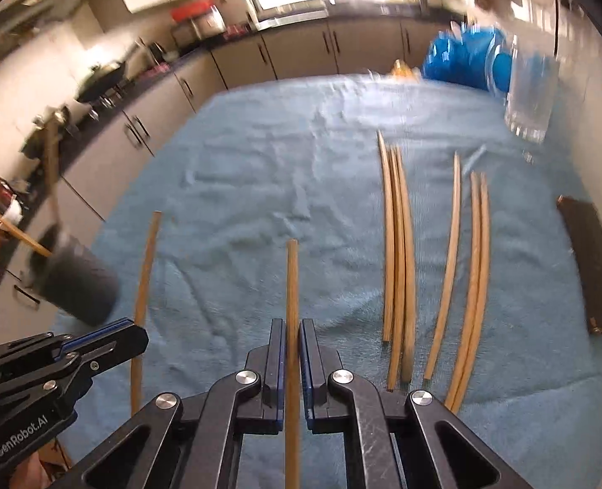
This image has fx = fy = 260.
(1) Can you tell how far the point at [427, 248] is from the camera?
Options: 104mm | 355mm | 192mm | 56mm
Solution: 192mm
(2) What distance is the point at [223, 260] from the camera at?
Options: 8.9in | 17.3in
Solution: 8.9in
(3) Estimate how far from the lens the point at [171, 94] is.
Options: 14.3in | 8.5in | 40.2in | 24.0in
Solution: 40.2in
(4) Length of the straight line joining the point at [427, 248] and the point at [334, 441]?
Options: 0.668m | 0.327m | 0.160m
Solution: 0.160m
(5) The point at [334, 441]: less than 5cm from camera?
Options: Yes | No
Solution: No
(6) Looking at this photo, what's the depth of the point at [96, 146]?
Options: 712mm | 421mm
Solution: 712mm
